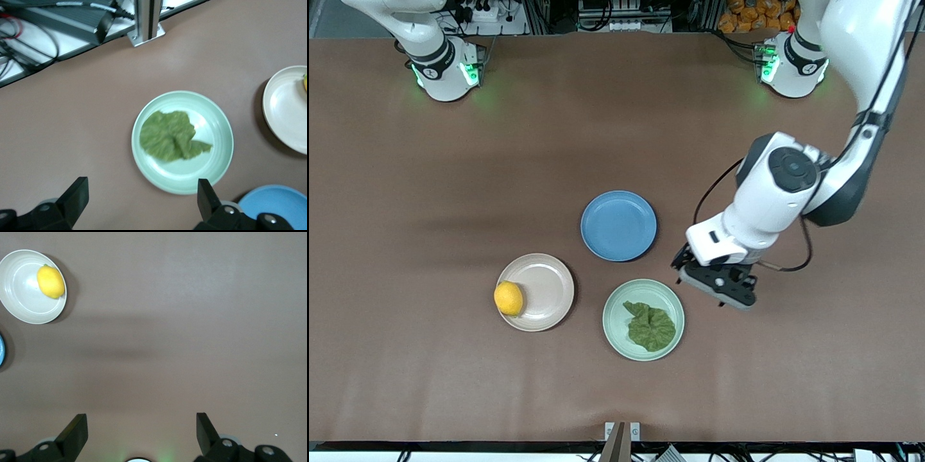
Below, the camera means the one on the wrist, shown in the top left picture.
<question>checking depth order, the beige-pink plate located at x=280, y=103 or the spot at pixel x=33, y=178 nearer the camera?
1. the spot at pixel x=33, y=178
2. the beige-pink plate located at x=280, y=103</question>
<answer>1. the spot at pixel x=33, y=178</answer>
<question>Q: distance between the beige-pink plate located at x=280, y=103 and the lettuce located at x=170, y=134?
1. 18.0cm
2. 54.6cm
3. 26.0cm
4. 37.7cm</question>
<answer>3. 26.0cm</answer>
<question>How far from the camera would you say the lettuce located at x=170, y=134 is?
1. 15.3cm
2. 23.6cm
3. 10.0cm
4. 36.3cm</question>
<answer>4. 36.3cm</answer>
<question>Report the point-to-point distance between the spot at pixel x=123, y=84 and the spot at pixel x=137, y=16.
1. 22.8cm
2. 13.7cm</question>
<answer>2. 13.7cm</answer>
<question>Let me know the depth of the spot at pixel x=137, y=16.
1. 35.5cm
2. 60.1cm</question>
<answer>1. 35.5cm</answer>
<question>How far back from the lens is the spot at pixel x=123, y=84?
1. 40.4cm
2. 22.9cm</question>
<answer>1. 40.4cm</answer>
